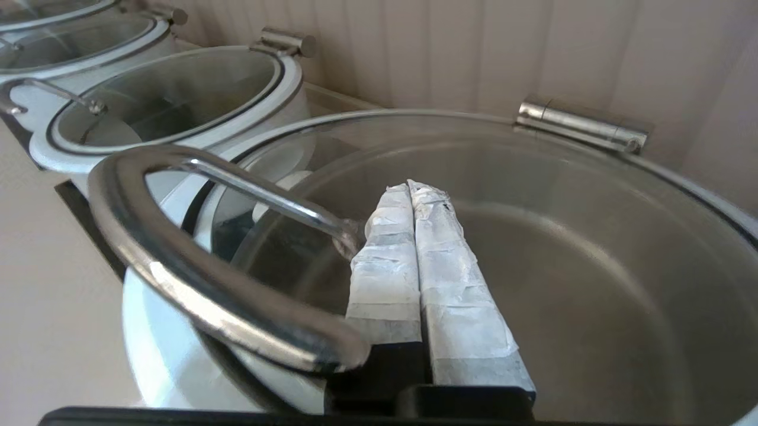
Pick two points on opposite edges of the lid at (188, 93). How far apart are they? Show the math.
Real span ≈ 28.9 cm
Edges: (53, 136), (280, 64)
Span in pixels = √((280 - 53)² + (136 - 64)²) = 238 px
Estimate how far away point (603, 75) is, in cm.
37.8
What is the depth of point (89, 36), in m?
0.836
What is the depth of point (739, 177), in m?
0.342
